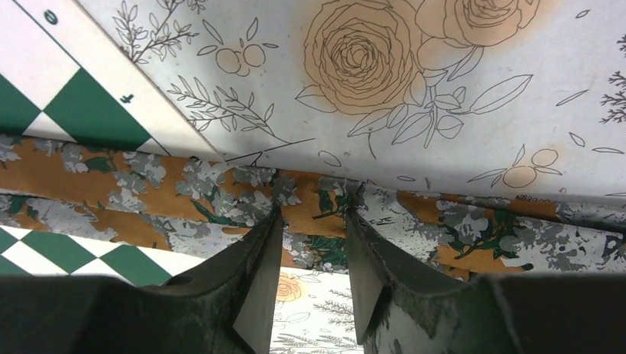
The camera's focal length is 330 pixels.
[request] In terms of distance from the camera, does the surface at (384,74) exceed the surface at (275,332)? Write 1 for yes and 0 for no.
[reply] 0
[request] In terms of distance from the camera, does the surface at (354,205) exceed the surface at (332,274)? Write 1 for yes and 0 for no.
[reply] 0
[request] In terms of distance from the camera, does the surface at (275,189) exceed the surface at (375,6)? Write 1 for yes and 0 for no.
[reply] 1
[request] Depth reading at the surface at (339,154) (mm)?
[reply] 137mm
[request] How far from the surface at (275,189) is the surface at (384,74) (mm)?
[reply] 65mm
